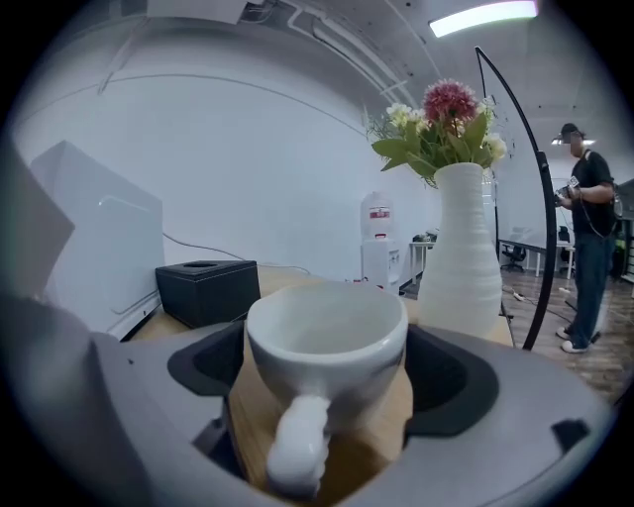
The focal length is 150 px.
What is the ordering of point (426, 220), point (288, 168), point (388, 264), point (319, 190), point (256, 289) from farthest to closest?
1. point (426, 220)
2. point (388, 264)
3. point (319, 190)
4. point (288, 168)
5. point (256, 289)

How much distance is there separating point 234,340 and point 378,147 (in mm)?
189

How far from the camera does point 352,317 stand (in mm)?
95

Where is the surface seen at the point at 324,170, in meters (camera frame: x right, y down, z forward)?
(0.035, -0.712, 1.207)

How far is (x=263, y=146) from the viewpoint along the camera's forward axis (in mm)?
874

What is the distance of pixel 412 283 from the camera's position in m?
2.447

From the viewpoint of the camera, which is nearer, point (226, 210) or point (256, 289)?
point (256, 289)

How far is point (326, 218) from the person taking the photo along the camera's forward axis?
1236 millimetres

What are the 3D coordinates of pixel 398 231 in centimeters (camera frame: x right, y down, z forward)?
(119.0, -32.1, 211.0)

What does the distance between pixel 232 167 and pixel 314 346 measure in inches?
41.17

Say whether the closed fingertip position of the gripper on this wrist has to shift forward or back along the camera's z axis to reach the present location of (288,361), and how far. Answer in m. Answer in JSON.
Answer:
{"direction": "back", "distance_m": 0.061}

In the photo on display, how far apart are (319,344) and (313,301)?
0.033m

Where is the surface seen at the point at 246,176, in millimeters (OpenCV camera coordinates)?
(-470, -479, 829)

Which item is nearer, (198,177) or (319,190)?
(198,177)

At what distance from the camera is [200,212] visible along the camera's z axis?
68.7 cm

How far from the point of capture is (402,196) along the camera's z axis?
2.205 metres

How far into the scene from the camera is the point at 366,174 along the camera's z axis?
157.8cm

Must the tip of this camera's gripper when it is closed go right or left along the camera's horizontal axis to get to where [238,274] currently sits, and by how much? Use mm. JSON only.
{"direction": "left", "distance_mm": 131}

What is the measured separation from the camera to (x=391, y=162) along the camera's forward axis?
0.488 ft

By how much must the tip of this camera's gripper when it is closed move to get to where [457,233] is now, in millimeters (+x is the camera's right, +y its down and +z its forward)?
(149, -73, 16)

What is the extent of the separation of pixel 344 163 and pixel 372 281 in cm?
121.6

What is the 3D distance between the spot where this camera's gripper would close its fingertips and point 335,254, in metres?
1.211

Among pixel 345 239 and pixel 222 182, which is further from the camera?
pixel 345 239

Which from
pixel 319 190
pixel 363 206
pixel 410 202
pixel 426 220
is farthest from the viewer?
pixel 426 220

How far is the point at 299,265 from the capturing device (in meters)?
1.095

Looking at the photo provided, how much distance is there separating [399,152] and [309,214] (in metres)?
1.031

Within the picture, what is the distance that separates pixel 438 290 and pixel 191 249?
98.6 cm
